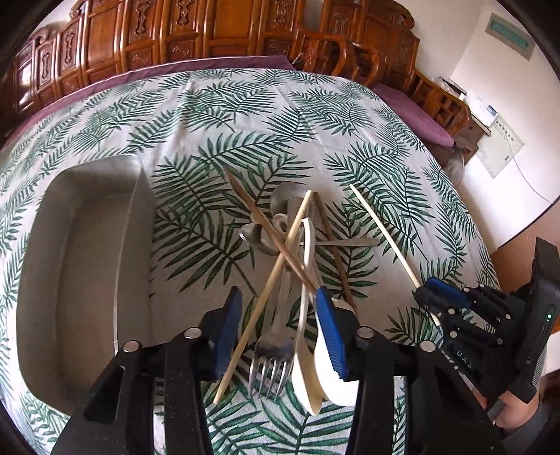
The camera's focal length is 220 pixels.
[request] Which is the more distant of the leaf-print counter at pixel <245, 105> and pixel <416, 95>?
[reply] pixel <416, 95>
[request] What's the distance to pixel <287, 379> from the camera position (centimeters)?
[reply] 13.6 centimeters
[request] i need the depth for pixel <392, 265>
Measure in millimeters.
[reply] 202 millimeters
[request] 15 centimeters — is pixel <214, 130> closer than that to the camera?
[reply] no
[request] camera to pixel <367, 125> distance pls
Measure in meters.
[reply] 0.344 meters
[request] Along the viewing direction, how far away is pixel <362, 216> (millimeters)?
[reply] 224 millimeters
